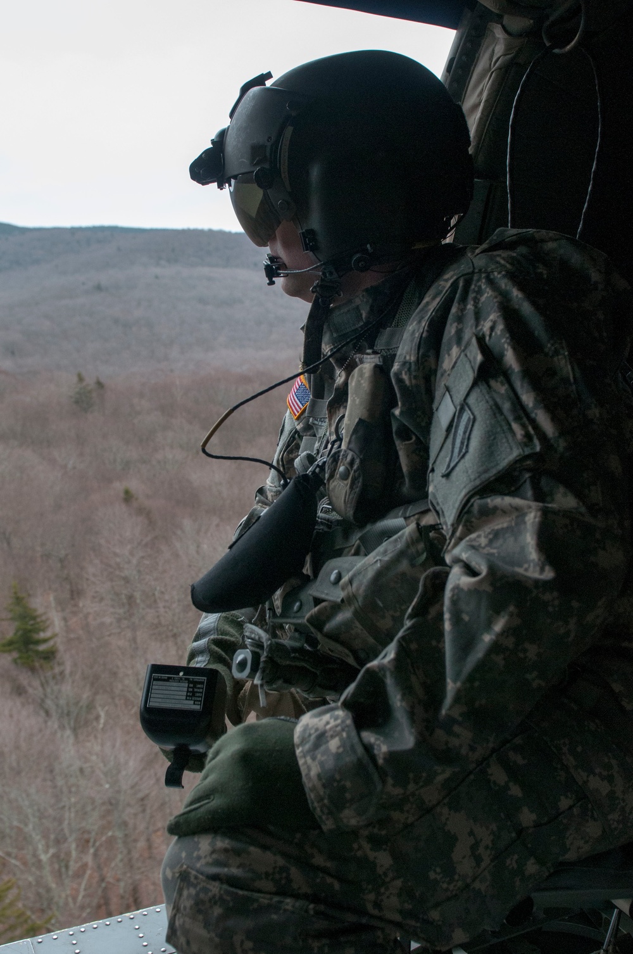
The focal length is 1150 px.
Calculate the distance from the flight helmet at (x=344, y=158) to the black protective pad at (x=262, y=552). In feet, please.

Approx. 1.6 ft.

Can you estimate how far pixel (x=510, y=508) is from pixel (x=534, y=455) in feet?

Approx. 0.2 ft.

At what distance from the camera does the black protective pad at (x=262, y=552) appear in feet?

Approx. 4.5 ft.

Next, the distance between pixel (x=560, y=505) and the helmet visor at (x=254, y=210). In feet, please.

Approx. 1.9 ft.

